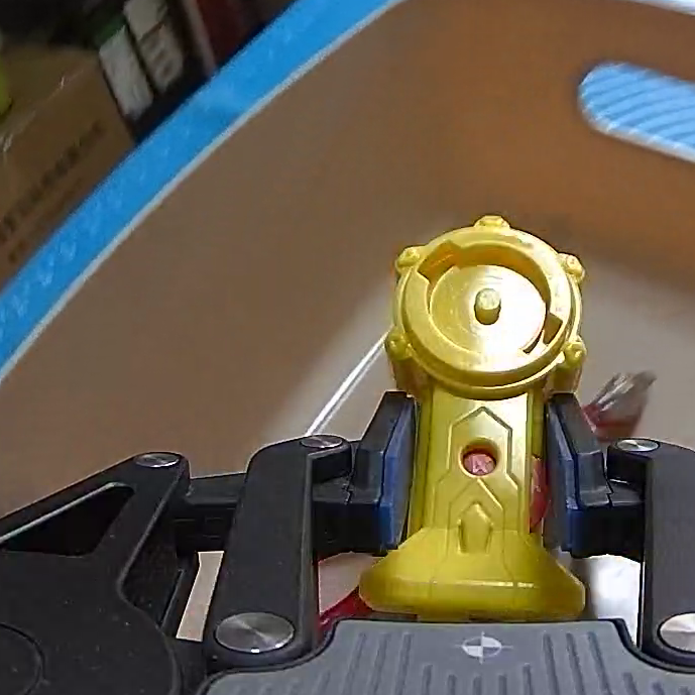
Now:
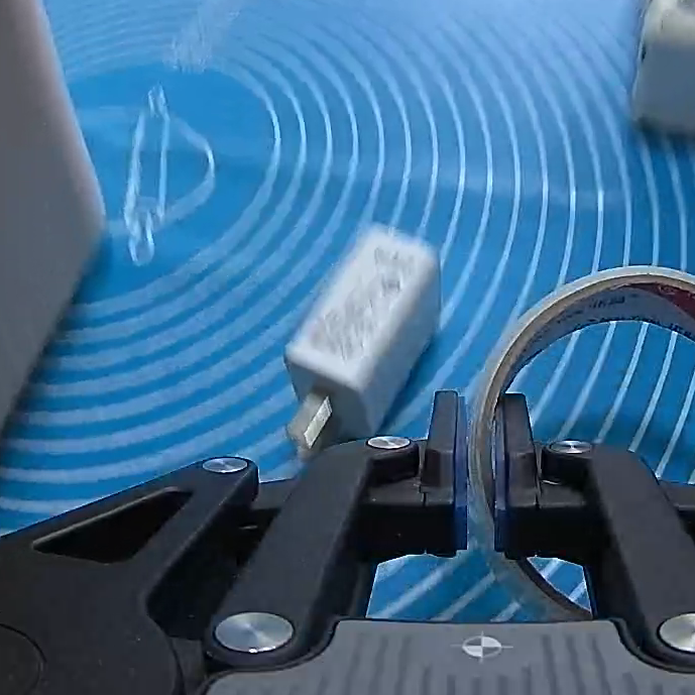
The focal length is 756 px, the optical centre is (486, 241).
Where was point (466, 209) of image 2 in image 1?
out of view
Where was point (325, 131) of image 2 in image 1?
out of view
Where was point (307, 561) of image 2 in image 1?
on the gripper
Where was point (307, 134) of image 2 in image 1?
out of view
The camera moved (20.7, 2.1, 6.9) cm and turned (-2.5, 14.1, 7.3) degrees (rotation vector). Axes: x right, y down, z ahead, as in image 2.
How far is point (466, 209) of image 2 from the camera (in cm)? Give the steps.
In image 1: out of view, so can't triangulate
Estimated depth ≈ 26.3 cm
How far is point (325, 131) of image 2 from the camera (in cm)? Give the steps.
In image 1: out of view, so can't triangulate
Estimated depth ≈ 28.5 cm
